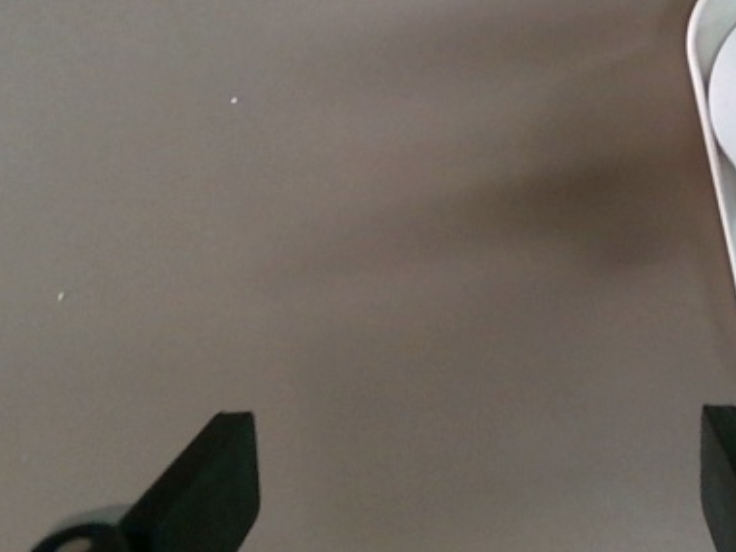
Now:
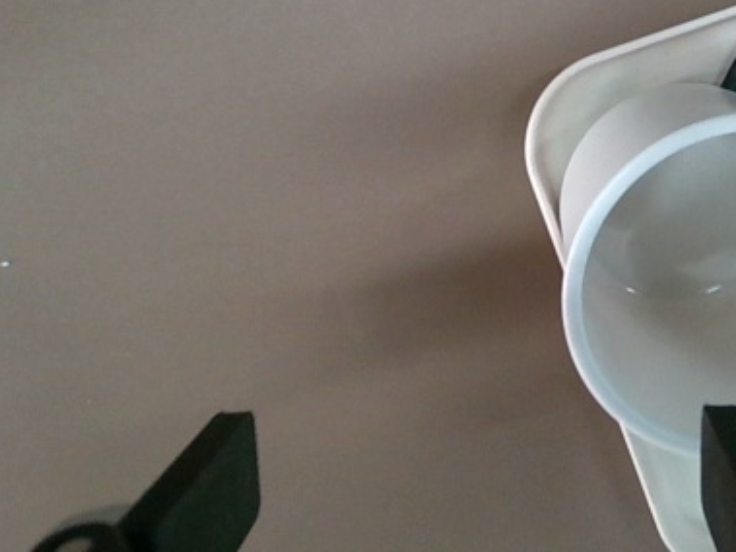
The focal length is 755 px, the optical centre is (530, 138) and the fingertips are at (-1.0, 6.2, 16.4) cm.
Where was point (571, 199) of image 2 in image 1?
[735, 74]
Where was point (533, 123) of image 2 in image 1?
[697, 10]
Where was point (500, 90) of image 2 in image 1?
out of view
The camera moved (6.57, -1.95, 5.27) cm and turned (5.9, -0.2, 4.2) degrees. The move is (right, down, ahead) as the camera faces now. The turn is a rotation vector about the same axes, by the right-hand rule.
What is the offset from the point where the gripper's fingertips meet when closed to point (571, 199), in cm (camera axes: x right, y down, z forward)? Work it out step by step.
Same point in image 1: (735, 74)
Lens distortion: small
Without the rotation = (735, 74) rotated by (-5.9, 0.2, -4.2) degrees = (735, 137)
Disparity in x = 735 - 571 = 164 px
Pixels from centre = 735 - 530 = 205 px
Depth = (focal length * move right - pixels from centre * move ahead) / disparity = (755 * 6.57 - 205 * 5.27) / 164 = (4960.35 - 1080.35) / 164 = 3880 / 164 = 23.7 cm
Right of the camera = (x - centre x) * depth / focal length = (571 - 530) * 23.7 / 755 = 1.3 cm
Down from the camera = (y - centre y) * depth / focal length = (199 - 138) * 23.7 / 755 = 1.9 cm
Offset = (right, down, depth) - fingertips = (1.3, 1.9, 23.7) - (-1.0, 6.2, 16.4) = (2.3, -4.3, 7.3) cm
Between the fingers? no
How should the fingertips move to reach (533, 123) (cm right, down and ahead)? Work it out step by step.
Same point in image 1: (697, 10)
Lens distortion: small
Without the rotation = (697, 10) rotated by (-5.9, 0.2, -4.2) degrees = (691, 77)
Disparity in x = 691 - 533 = 158 px
Pixels from centre = 691 - 530 = 161 px
Depth = (focal length * move right - pixels from centre * move ahead) / disparity = (755 * 6.57 - 161 * 5.27) / 158 = (4960.35 - 848.47) / 158 = 4111.88 / 158 = 26.0 cm
Right of the camera = (x - centre x) * depth / focal length = (533 - 530) * 26.0 / 755 = 0.1 cm
Down from the camera = (y - centre y) * depth / focal length = (123 - 138) * 26.0 / 755 = -0.5 cm
Offset = (right, down, depth) - fingertips = (0.1, -0.5, 26.0) - (-1.0, 6.2, 16.4) = (1.1, -6.7, 9.6) cm
Between the fingers? no
